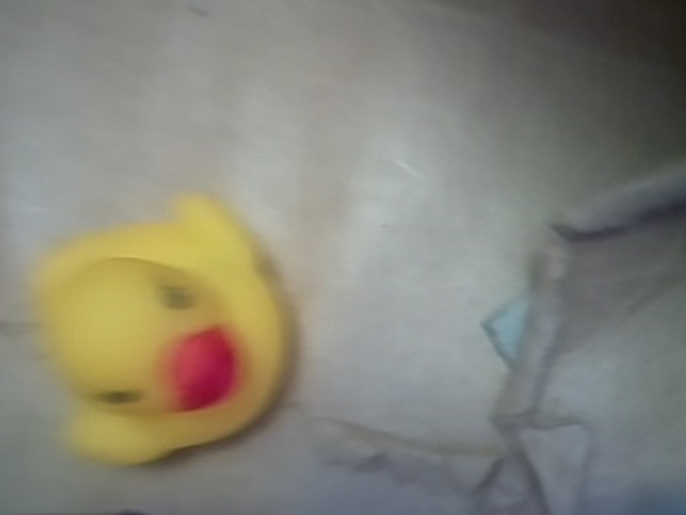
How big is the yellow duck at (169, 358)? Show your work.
Physical size ≈ 3.0 cm
Edge pixels: (120, 227), (202, 444)
Apparent size = √((202 − 120)² + (444 − 227)²) = 232 px
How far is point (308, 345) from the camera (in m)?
0.094
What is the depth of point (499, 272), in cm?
9.5
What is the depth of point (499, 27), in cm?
9.8
